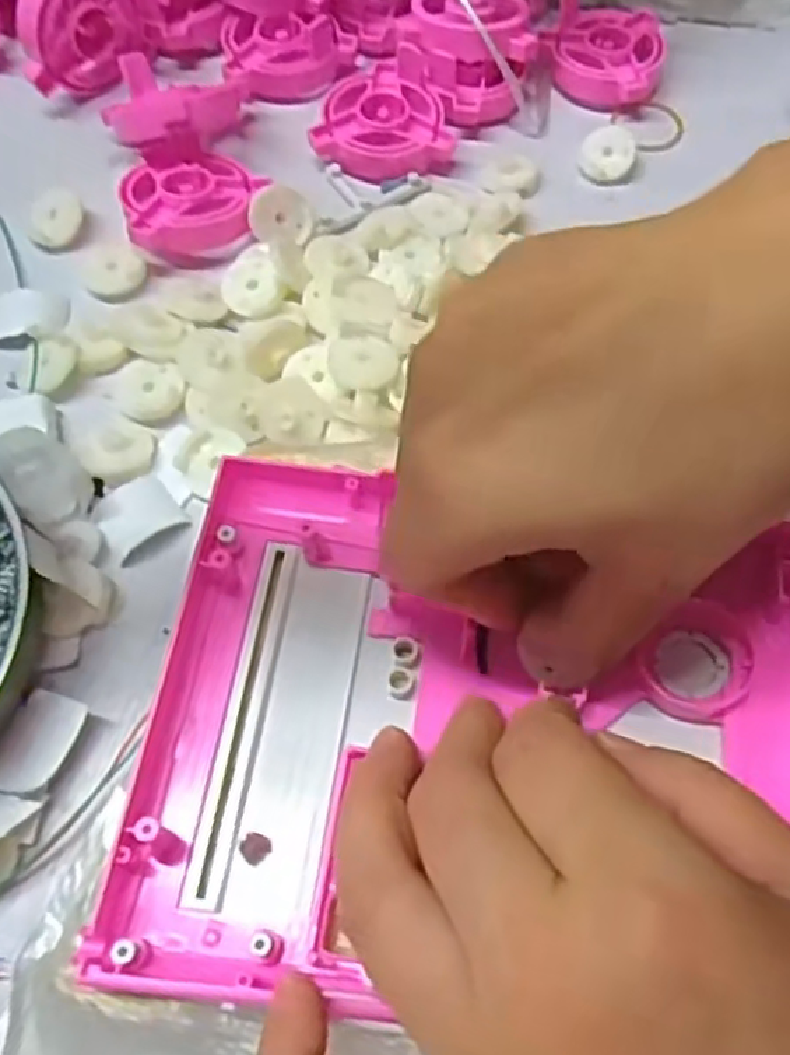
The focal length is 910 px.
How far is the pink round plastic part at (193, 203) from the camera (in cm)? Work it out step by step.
Endpoints: (118, 185), (268, 185)
True span ≈ 5.6 cm
Span in the image = 268 - 118 = 150 px
Distance = focal length * true span / span in the image = 910 * 5.6 / 150 = 34.0 cm
